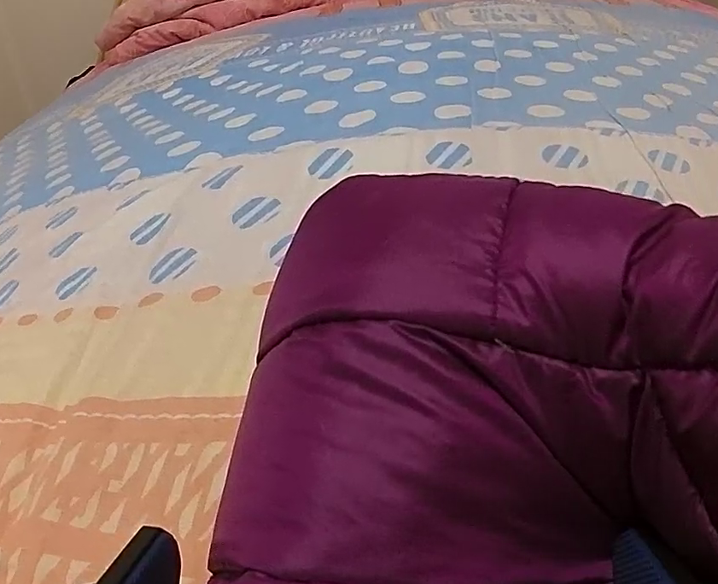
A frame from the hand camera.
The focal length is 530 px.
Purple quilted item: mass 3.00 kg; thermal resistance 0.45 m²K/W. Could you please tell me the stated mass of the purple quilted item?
3.00 kg
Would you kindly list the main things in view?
Purple quilted item, patterned bedding, pink fabric, gripper tips
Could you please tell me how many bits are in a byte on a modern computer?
Eight bits
Need depth of point (512, 224) from the camera. Answer in centimetres.
9.9
How far back from the lens is point (122, 303) in centimetres?
26.3
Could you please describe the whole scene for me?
A shiny purple quilted item, which looks like part of a puffer jacket, lies on a bed covered with a colourful patterned sheet. The sheet has bands of blue, white, cream and orange with dots and other patterns, and some pink fabric is bunched up at the far end. The dark tips of a gripper show at the bottom edge of the view.
